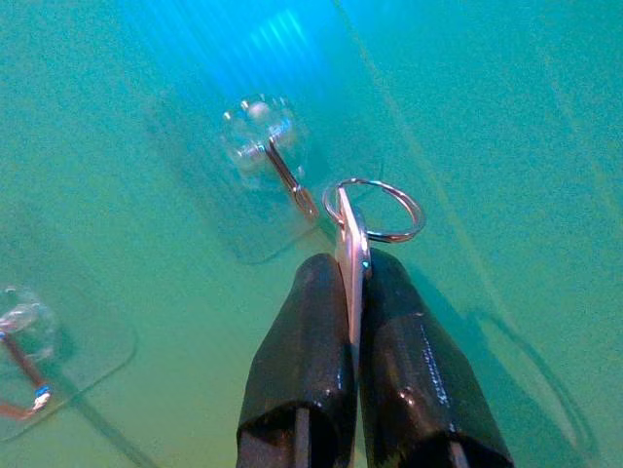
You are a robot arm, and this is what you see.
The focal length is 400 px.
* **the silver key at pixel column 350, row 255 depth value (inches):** 3.3
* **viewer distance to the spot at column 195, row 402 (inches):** 4.9
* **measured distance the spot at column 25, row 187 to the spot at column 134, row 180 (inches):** 1.2
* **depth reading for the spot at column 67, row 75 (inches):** 4.2
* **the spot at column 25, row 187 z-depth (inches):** 4.3
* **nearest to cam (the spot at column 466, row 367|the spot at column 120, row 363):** spot at column 466, row 367
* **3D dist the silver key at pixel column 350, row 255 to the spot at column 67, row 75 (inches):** 3.6
